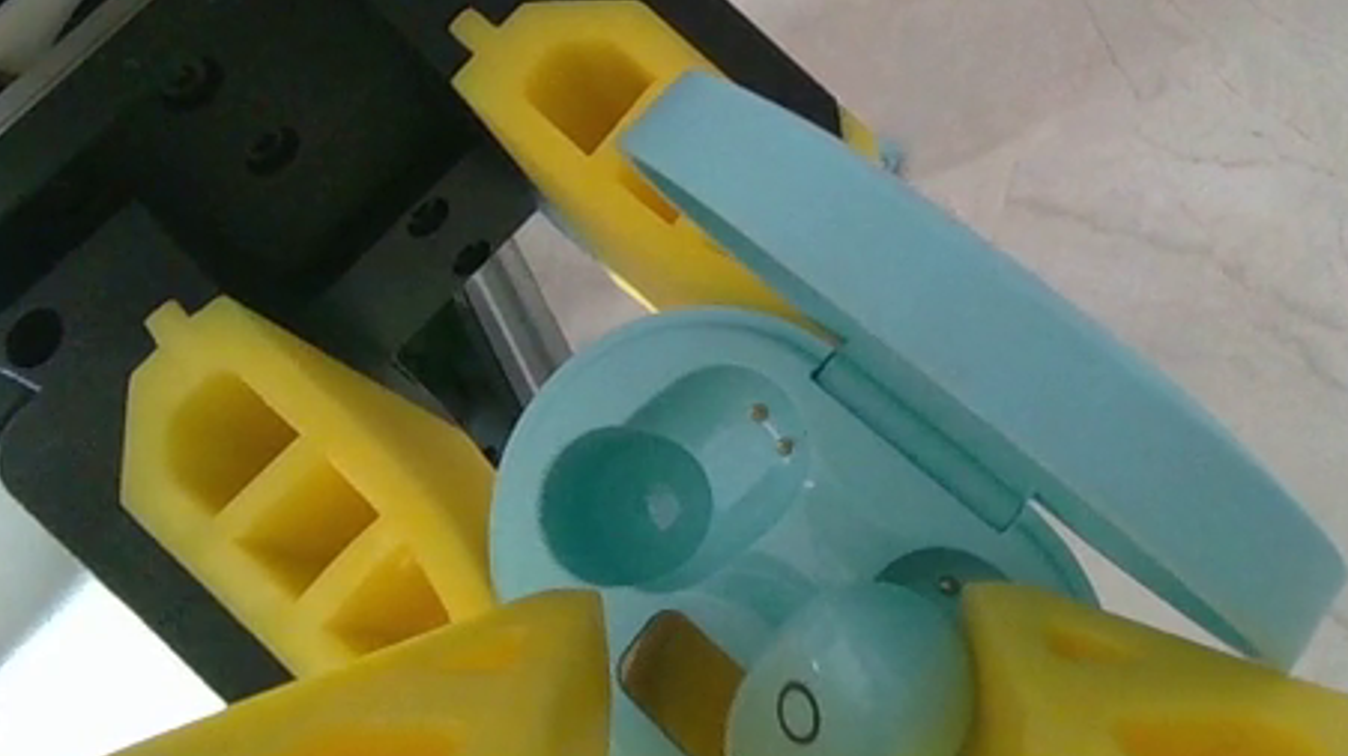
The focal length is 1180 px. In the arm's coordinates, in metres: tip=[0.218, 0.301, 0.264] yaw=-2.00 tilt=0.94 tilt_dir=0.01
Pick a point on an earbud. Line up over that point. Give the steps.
Earbud: pixel (844, 706)
Where the gripper would land: (782, 650)
Gap right in the image ≈ 0.011 m
Gap up in the image ≈ -0.004 m
Image right, in the arm's axes = (cos(yaw), sin(yaw)) = (cos(-2.00), sin(-2.00)) = (-0.416, -0.909)
Image up, in the arm's axes = (-sin(yaw), cos(yaw)) = (0.909, -0.416)
Move = gap right * image right + gap up * image up = 0.011 * (-0.416, -0.909) + (-0.004) * (0.909, -0.416) = (-0.008, -0.008) m
New position = tip + move = (0.218, 0.301) + (-0.008, -0.008) = (0.210, 0.293) m
Distance to move = sqrt((-0.008)^2 + (-0.008)^2) = 0.011 m
Already lined up (within 0.02 m)? 0.011 < 0.02, so yes
